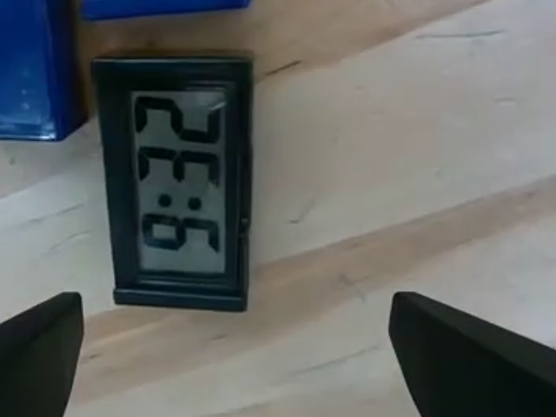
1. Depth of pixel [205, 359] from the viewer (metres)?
0.155 m
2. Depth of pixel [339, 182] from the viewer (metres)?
0.131 m
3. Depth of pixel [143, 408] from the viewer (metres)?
0.163 m
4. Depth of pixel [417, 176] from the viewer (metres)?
0.131 m
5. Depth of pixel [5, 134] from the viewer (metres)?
0.108 m
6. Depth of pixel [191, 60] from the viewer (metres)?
0.107 m
